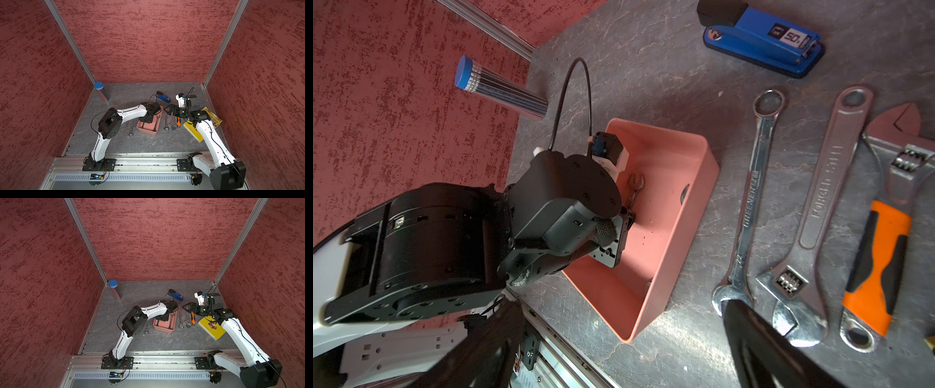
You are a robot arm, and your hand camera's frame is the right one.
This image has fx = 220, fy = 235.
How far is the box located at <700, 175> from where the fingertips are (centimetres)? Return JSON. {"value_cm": 17.9}
